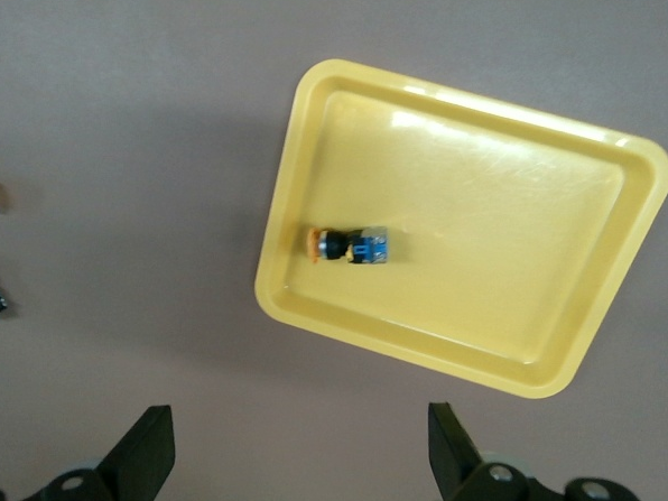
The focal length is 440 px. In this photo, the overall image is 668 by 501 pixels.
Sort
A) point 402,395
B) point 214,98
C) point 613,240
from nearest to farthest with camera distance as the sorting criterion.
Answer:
point 613,240 < point 214,98 < point 402,395

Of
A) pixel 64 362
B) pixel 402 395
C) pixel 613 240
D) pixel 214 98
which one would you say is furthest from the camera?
pixel 64 362

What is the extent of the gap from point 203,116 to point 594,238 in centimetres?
40.3

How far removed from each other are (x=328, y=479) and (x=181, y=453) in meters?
0.198

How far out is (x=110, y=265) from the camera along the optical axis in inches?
19.90

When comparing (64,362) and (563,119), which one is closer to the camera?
(563,119)

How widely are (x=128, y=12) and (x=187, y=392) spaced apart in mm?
429

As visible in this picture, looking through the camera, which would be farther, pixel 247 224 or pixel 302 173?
pixel 247 224

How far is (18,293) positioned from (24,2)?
33.2cm

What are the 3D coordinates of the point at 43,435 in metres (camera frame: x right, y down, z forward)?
(-0.408, 0.260, 0.597)

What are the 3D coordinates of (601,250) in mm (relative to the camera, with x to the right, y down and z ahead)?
(252, 0, 409)

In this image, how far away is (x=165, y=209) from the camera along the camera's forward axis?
0.475m

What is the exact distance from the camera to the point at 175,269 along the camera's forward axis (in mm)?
493

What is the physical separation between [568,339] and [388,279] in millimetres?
186

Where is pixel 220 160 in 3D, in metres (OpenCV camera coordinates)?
(-0.119, -0.093, 0.451)

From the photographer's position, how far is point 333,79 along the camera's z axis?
1.287 feet

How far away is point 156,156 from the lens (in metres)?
0.460

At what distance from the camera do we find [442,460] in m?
0.130

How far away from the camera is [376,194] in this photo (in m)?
0.436

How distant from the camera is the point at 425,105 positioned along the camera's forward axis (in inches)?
15.61

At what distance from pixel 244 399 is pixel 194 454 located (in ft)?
0.390

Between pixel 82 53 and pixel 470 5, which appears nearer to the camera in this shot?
pixel 470 5

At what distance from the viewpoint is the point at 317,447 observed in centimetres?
52.6
